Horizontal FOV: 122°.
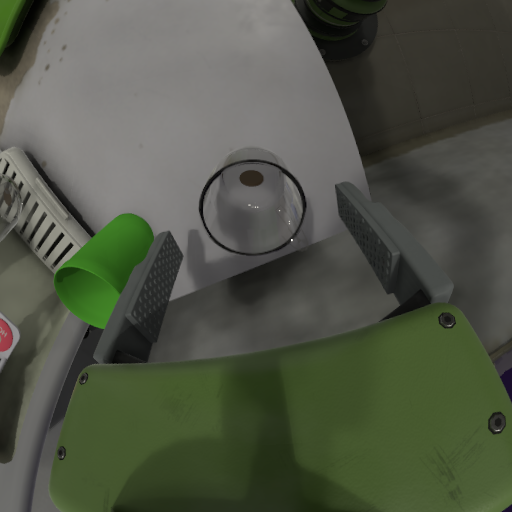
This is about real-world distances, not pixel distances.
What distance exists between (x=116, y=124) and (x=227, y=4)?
0.148 metres

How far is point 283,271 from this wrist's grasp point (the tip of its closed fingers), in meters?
0.471

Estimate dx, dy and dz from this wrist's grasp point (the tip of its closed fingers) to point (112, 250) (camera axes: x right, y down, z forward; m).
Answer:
(-0.117, 0.016, 0.031)

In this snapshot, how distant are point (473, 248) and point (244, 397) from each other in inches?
22.18

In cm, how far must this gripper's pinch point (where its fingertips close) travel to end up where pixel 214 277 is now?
16.1

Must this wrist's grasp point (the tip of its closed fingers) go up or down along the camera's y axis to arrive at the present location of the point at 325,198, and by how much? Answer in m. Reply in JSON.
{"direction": "up", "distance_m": 0.037}

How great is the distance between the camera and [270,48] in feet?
0.481

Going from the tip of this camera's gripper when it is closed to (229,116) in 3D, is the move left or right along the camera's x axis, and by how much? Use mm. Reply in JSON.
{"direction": "left", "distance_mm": 21}

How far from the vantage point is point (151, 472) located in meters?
0.030

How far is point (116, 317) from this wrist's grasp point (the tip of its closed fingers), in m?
0.093

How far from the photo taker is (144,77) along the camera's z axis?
0.154 meters

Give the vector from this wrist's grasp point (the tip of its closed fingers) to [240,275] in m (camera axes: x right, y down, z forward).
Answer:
(-0.042, 0.076, 0.534)

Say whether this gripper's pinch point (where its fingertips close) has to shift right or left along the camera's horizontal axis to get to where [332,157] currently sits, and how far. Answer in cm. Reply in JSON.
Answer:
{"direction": "right", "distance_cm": 7.4}

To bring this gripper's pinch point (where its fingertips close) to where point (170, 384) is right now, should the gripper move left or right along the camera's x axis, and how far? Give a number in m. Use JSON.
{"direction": "left", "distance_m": 0.017}

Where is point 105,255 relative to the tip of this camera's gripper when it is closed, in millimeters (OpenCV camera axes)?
(-119, 20, 21)

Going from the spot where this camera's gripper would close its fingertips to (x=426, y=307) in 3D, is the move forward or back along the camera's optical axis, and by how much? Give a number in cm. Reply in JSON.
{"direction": "back", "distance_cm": 10.1}

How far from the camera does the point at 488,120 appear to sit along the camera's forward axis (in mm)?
655

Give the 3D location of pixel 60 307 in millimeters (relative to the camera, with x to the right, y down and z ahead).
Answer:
(-240, 63, 222)

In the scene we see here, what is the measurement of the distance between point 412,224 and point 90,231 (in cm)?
64.3

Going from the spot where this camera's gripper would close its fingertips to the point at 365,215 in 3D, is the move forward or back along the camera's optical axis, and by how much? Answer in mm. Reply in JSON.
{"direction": "back", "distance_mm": 47}
